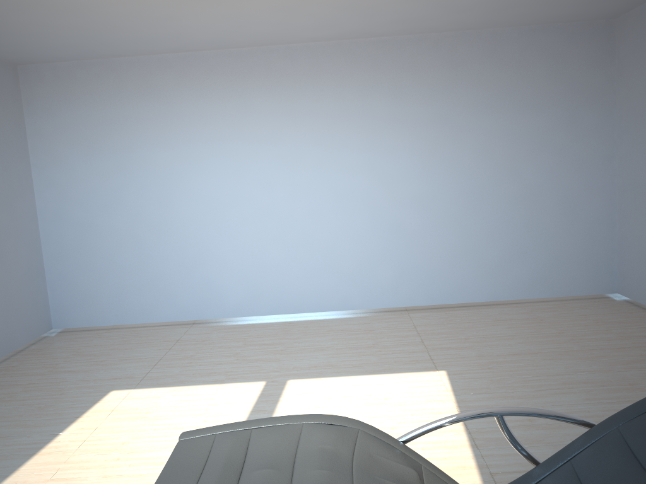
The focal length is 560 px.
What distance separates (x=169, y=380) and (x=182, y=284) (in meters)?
1.84

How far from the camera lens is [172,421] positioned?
12.3 feet

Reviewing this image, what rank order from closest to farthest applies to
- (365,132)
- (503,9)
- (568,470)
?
(568,470) < (503,9) < (365,132)

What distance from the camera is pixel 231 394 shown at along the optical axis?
4.13 metres

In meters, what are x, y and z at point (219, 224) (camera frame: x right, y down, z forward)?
(-1.14, -0.19, 6.13)

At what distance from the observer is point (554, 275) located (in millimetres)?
6117

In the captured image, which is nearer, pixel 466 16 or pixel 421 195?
pixel 466 16

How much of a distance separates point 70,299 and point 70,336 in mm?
432

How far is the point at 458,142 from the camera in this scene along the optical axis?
5.96m

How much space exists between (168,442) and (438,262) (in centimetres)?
363

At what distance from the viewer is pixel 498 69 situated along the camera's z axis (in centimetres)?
586

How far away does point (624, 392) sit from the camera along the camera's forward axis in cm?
369

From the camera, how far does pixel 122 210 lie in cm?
613

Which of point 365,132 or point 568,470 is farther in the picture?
point 365,132

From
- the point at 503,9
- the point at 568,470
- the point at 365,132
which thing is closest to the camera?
the point at 568,470

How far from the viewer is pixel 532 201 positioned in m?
6.02

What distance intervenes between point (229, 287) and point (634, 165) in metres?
4.39

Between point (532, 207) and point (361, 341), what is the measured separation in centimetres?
245

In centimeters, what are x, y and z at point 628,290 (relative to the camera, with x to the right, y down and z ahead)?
(321, 51, 588)

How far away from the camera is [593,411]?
11.3 ft

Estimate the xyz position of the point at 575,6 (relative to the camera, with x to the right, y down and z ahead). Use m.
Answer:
(2.34, -2.18, 5.18)

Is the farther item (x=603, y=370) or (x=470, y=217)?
(x=470, y=217)

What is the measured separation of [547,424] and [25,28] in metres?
4.94
